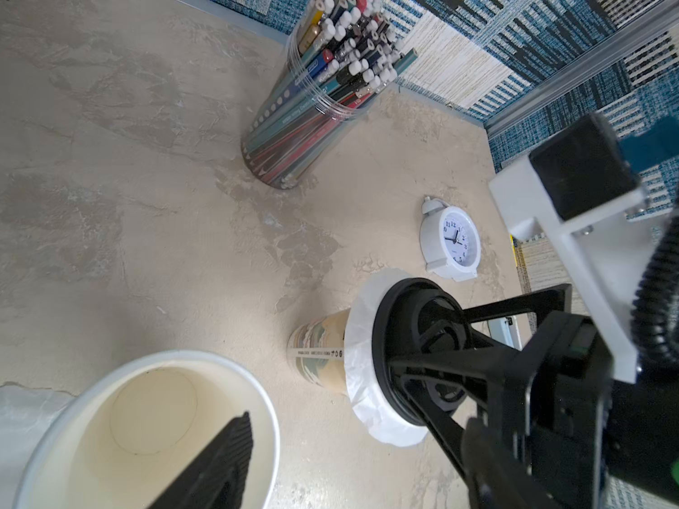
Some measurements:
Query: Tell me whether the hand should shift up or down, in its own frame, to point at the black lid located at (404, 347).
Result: Down
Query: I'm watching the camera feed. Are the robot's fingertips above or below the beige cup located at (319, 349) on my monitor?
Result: Below
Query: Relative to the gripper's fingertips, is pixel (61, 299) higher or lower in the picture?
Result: Higher
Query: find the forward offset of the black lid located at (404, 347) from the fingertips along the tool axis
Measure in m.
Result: 0.083 m
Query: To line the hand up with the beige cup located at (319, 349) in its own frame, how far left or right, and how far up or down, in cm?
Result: 3.4 cm to the left and 9.6 cm down
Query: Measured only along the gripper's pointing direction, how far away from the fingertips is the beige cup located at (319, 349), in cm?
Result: 14.4 cm
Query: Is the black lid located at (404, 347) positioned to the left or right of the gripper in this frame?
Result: Right
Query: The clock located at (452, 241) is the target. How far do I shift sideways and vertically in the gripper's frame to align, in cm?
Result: 15.5 cm to the right and 10.7 cm down
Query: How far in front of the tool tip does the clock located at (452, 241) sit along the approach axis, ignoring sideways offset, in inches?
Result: 15.7 in
